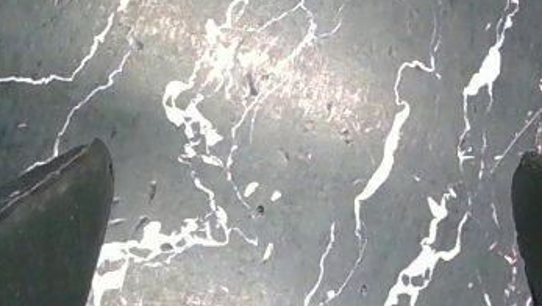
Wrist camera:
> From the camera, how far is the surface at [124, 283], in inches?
10.9 in
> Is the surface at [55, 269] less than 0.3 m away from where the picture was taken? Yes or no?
yes
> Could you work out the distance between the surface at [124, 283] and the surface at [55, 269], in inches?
6.2 in
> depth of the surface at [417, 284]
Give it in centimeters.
32.3 cm
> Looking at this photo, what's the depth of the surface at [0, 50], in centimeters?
25.0 cm
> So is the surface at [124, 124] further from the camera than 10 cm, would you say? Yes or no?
yes
